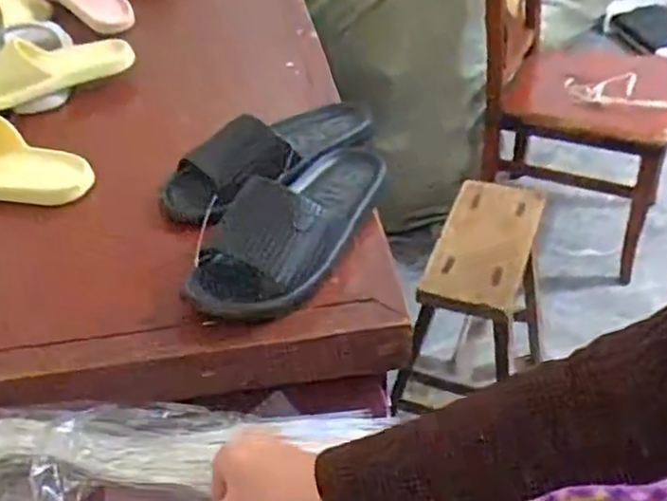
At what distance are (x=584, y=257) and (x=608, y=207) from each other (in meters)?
0.22

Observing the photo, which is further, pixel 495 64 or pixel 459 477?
pixel 495 64

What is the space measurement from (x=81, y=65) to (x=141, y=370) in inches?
20.97

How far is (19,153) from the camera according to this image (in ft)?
2.60

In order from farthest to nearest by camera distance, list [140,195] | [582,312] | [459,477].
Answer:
[582,312] → [140,195] → [459,477]

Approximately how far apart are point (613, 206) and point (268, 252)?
1670mm

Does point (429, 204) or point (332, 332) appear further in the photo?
point (429, 204)

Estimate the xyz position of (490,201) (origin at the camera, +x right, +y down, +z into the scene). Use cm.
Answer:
(29.7, -9.3, 131.1)

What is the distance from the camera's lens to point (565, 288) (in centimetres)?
179.2

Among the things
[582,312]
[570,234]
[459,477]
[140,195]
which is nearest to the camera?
[459,477]

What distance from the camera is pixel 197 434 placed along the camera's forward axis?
1.982 feet

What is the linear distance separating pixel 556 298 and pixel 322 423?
4.197 ft

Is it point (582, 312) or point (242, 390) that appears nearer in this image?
point (242, 390)

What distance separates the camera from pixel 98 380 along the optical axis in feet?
1.93

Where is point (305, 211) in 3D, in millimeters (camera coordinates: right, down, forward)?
(-27, -38, 654)

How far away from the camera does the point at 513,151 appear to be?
195.0cm

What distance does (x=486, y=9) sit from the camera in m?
1.62

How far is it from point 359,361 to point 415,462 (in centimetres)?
20.0

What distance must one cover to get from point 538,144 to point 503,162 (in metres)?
0.22

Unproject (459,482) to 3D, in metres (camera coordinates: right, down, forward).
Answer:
(0.075, 0.138, 0.410)

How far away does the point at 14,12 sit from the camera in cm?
114.2

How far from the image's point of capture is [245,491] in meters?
0.48

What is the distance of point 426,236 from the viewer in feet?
6.74
